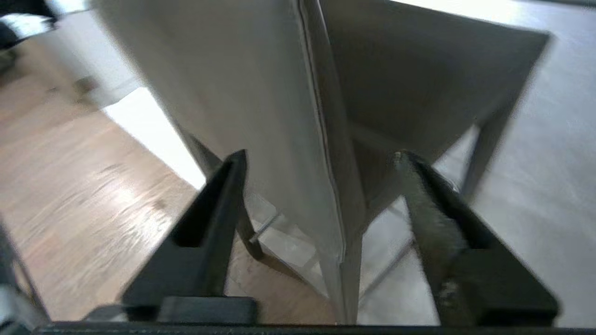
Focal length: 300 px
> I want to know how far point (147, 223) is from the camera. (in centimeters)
Roughly 101.0 centimeters
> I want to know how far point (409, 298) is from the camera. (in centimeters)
Roughly 72.6 centimeters
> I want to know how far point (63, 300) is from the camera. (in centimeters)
Roughly 89.7 centimeters
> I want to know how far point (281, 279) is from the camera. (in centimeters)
Roughly 81.1 centimeters
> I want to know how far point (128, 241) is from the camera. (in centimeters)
Roughly 97.7 centimeters
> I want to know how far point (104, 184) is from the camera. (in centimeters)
Roughly 117.4 centimeters
